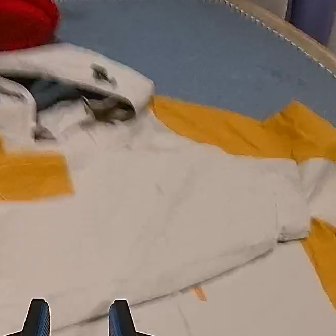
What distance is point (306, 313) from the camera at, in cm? Maybe 29.6 cm.
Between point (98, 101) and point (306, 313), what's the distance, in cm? I'd say 36.9 cm.
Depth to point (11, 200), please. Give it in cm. 31.7 cm.
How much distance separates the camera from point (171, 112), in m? Maybe 0.493 m.
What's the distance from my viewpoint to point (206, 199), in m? Maybe 0.386 m.
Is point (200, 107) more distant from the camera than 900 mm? No.
